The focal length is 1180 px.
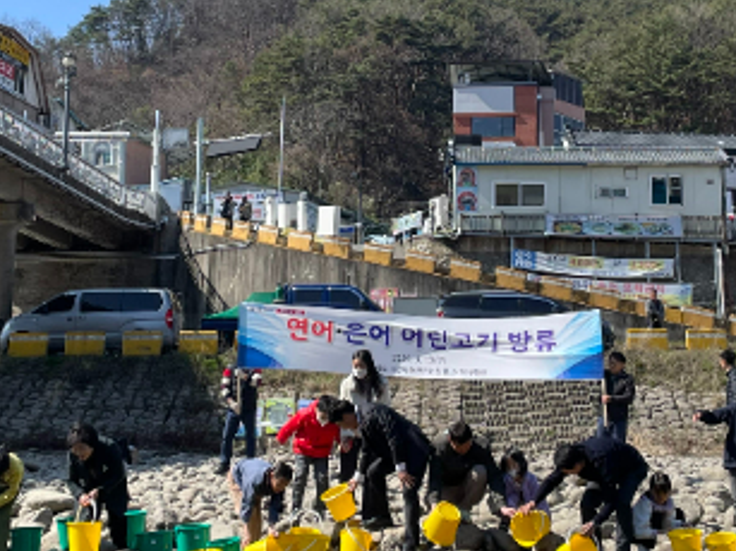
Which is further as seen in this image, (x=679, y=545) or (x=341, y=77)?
(x=341, y=77)

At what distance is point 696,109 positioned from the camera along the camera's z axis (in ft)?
210

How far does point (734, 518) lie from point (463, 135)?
155 ft

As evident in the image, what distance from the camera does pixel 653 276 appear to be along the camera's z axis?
3966 cm

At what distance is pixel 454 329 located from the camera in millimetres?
19237

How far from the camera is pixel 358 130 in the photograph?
6414cm

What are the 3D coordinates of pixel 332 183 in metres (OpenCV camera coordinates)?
(-1.96, -5.06, 64.10)

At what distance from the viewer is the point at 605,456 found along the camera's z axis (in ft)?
33.4

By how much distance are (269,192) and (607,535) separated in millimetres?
41726

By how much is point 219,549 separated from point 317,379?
12.5m

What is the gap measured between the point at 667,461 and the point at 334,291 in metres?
9.73

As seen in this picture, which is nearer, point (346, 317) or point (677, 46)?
point (346, 317)

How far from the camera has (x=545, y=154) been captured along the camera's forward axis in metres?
44.0

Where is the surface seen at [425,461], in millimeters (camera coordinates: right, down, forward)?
(529, 1698, 11022)

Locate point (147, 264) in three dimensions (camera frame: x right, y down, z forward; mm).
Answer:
(-8312, -433, 44522)

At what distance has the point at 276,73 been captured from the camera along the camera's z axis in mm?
64686

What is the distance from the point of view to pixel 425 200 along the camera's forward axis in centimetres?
6389

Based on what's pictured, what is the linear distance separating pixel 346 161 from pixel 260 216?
18.4 meters

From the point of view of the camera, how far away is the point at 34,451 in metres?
23.2

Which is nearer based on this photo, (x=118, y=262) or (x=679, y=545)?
(x=679, y=545)

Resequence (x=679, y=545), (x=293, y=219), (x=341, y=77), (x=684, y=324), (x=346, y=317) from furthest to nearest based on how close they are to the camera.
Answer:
(x=341, y=77) → (x=293, y=219) → (x=684, y=324) → (x=346, y=317) → (x=679, y=545)

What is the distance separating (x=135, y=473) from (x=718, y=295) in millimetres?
25499

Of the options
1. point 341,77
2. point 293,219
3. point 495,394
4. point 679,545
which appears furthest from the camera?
point 341,77
